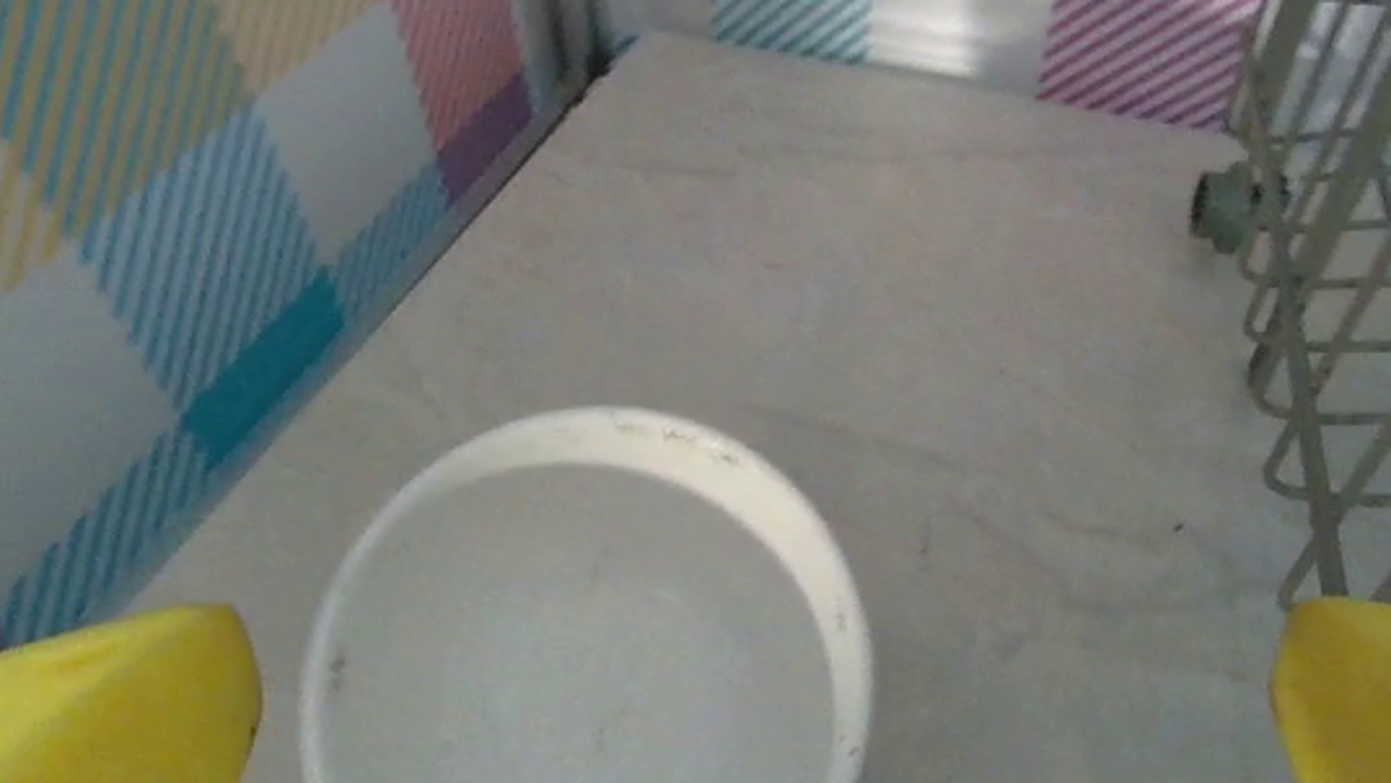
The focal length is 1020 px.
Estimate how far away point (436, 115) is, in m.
0.50
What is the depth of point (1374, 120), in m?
0.23
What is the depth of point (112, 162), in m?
0.33
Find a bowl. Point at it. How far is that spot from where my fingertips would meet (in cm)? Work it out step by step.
Where the fingertips would meet: pixel (763, 658), depth ≈ 9.3 cm
Bowl: pixel (589, 670), depth ≈ 25.2 cm
Ahead = object depth - fingertip depth = 25.2 - 9.3 = 15.9 cm
Right of the fingertips ≈ -4.2 cm
Down from the fingertips ≈ 6.4 cm
Straight-line distance = sqrt(ahead^2 + right^2 + down^2) = sqrt(15.9^2 + (-4.2)^2 + 6.4^2) = 17.6 cm
